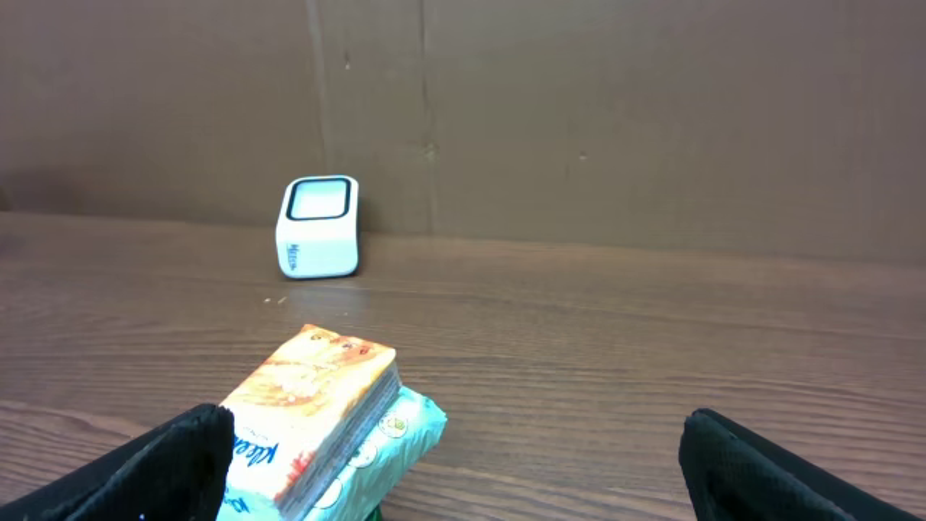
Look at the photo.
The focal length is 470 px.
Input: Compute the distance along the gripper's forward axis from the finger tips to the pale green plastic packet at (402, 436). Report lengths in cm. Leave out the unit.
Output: 7.6
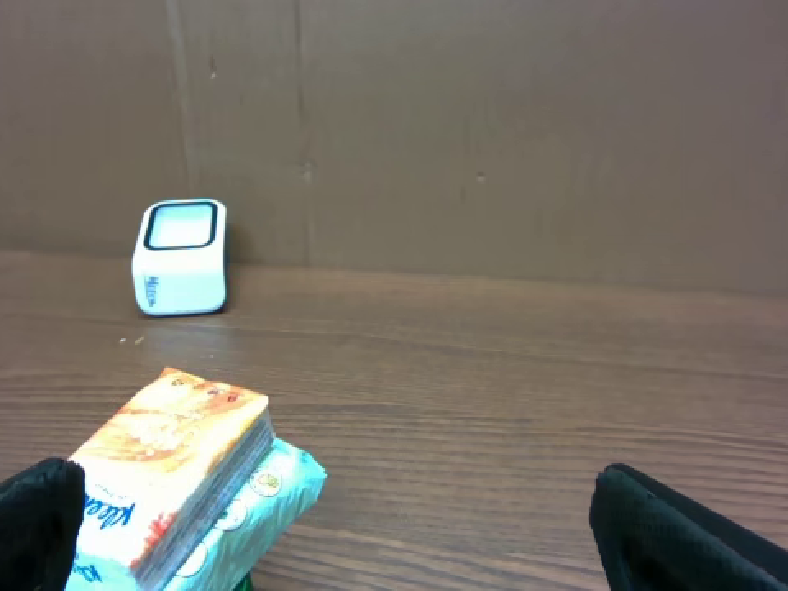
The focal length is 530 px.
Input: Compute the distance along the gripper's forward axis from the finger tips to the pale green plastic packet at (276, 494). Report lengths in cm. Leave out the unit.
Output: 7.6
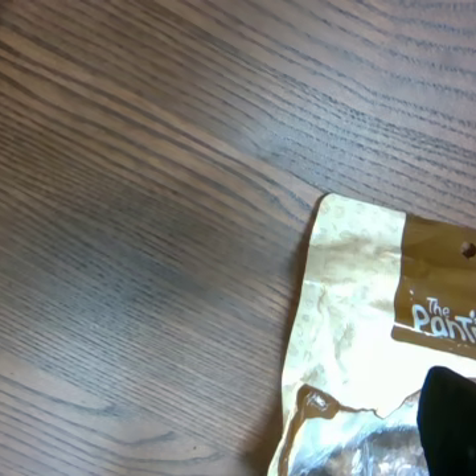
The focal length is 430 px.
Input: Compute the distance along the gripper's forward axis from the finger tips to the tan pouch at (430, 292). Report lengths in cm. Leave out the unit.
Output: 10.3
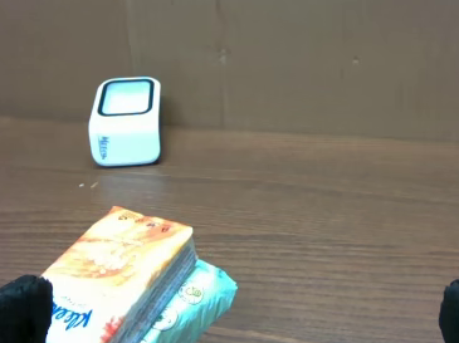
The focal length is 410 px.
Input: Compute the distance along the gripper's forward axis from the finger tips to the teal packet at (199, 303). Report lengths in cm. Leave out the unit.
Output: 7.4
